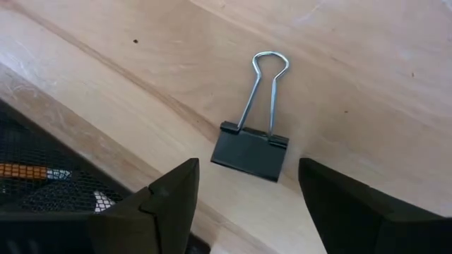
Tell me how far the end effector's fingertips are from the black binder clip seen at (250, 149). About 1.0 centimetres.
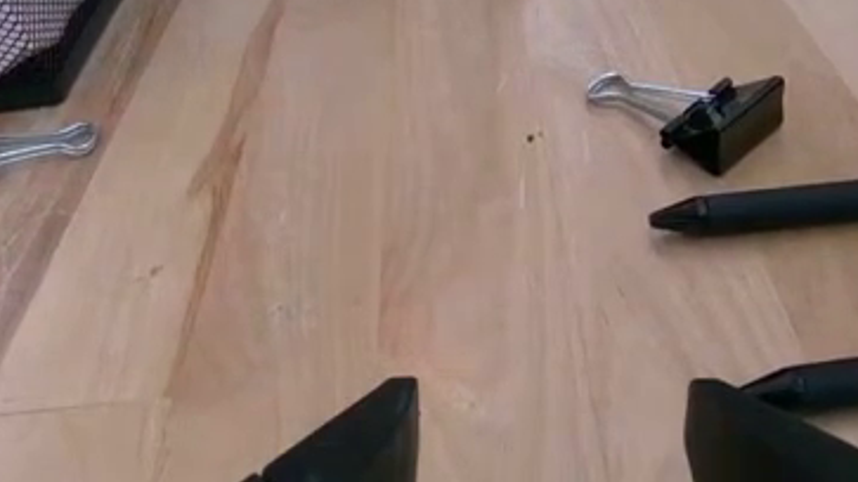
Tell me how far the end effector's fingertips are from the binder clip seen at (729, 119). About 12.5 centimetres.
